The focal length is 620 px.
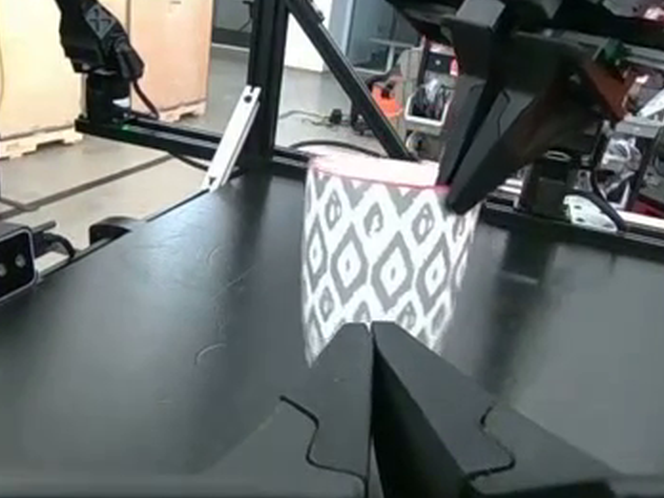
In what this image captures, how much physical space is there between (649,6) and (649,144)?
1.900 meters

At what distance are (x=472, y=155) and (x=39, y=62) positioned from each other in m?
3.063

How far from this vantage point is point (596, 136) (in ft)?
2.157

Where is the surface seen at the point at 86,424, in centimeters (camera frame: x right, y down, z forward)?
(-13.3, 9.5, 32.8)

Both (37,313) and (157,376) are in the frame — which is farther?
(37,313)

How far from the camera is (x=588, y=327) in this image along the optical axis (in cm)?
51.4

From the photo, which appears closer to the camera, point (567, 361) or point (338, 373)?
point (338, 373)

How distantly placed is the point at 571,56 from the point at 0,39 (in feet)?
9.758

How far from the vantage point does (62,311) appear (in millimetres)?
426

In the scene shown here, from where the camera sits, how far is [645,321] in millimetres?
534

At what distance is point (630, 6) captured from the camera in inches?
9.37

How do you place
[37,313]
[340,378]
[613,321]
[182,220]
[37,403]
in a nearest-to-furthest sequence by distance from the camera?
[340,378] < [37,403] < [37,313] < [613,321] < [182,220]

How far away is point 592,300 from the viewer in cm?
55.9

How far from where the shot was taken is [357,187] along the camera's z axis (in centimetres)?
27.1

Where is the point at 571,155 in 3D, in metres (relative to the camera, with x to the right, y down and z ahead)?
(0.258, -0.101, 0.670)

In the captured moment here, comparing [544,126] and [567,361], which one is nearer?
[544,126]

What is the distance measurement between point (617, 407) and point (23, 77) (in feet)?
9.886

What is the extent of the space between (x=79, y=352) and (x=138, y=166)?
2.922m

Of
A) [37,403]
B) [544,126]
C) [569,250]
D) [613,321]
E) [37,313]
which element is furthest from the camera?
[569,250]

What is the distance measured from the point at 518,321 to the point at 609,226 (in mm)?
252

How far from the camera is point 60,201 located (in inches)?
102.27

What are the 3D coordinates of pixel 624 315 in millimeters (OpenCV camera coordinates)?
(253, 58, 540)

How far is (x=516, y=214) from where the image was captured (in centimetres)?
70.6
